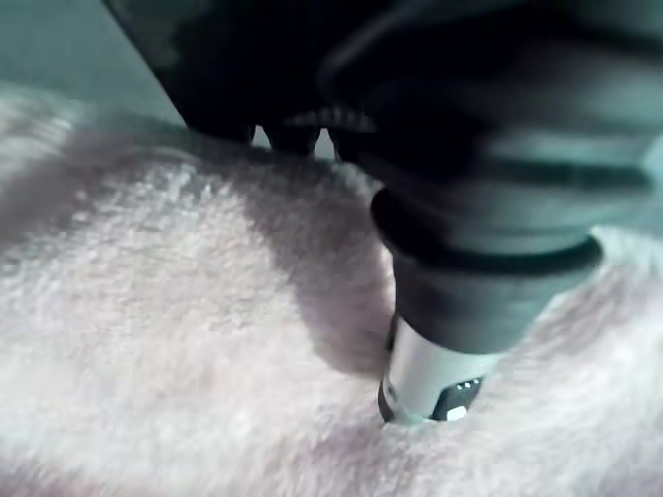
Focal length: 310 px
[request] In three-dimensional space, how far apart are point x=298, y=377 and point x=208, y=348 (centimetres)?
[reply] 3.2 cm
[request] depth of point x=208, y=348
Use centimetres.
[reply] 10.6 cm
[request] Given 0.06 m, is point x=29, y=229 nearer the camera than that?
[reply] No
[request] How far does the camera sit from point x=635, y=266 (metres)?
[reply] 0.113 m
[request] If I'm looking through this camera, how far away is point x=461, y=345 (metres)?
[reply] 0.071 m
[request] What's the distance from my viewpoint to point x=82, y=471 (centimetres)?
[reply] 9.5 cm
